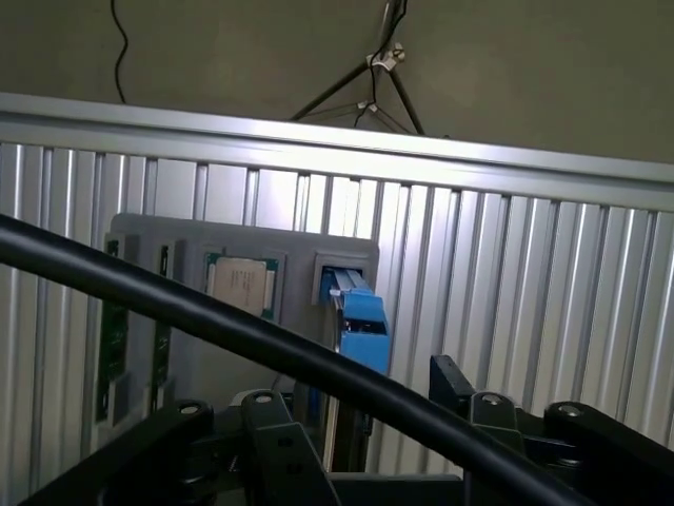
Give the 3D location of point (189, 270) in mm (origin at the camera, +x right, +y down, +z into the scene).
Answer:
(-110, 10, 309)

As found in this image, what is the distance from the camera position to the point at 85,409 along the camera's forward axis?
33.3cm

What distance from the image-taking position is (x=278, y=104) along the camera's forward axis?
44.25 inches

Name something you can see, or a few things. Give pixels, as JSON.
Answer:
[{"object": "black cable", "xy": [211, 315]}]

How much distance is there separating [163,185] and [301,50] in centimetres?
95.2

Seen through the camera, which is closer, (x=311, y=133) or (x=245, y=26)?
(x=311, y=133)

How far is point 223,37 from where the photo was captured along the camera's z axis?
1117mm

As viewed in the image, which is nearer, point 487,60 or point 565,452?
point 565,452

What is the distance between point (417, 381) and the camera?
1.098 feet

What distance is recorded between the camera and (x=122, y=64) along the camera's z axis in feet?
3.650

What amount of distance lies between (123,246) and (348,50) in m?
1.019

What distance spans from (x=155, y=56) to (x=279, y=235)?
1.057 m

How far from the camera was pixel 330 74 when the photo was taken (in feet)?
3.694

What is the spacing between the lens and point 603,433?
0.089 m

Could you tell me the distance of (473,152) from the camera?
1.064ft

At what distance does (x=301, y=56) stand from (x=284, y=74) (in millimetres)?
67

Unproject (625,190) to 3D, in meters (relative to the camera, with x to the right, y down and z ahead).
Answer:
(0.232, -0.054, 0.330)

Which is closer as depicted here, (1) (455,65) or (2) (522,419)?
(2) (522,419)
